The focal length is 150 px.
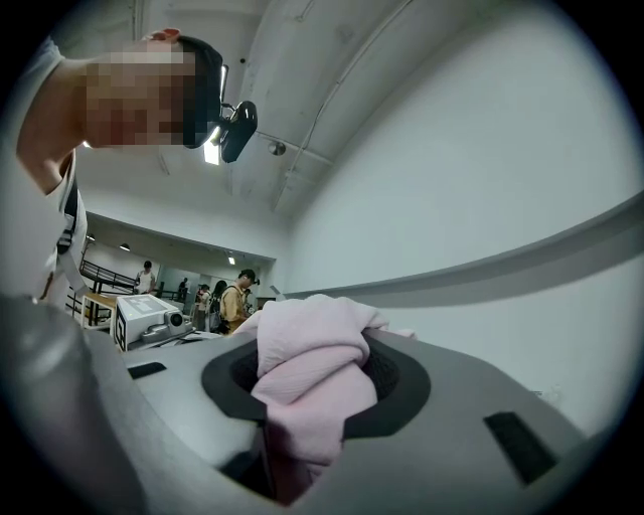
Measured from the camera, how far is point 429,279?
70.0 cm

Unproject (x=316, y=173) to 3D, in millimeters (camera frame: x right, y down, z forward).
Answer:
(-12, -1178, 2094)

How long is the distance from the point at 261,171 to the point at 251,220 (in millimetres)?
1007

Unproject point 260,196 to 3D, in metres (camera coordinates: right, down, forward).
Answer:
(-1.188, -1.179, 2.952)

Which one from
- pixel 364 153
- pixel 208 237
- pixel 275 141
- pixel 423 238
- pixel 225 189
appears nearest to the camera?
pixel 423 238

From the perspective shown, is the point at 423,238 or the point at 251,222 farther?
the point at 251,222

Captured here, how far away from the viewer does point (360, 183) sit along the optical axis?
3.929 feet

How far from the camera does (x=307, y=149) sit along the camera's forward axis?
5.592 feet

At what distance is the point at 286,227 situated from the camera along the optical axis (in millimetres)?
3182

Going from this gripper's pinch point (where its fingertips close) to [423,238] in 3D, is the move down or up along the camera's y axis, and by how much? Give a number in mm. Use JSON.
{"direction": "up", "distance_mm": 122}

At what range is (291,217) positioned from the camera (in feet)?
10.729

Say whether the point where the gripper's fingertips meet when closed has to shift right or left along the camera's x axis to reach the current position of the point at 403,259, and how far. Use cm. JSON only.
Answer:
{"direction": "right", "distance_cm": 45.0}

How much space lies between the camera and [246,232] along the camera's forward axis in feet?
9.126

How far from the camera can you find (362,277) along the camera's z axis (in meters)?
0.974

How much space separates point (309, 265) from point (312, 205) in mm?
915

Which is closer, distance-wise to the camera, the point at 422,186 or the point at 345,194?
the point at 422,186

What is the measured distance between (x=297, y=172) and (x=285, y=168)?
304mm

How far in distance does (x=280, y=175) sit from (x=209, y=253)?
3716 millimetres

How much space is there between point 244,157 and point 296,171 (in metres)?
0.870

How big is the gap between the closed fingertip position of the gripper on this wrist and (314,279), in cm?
155.0

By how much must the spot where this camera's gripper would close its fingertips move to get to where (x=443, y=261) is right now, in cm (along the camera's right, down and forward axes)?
(53.5, -2.0, 42.5)

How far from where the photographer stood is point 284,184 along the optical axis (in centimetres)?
228.1

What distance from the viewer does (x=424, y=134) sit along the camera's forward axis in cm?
66.3

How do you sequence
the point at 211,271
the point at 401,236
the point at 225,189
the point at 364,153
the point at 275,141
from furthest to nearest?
1. the point at 211,271
2. the point at 225,189
3. the point at 275,141
4. the point at 364,153
5. the point at 401,236

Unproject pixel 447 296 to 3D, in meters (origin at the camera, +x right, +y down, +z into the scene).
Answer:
(0.628, 0.208, 0.591)

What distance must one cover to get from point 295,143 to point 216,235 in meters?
2.085

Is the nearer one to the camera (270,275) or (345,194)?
(345,194)
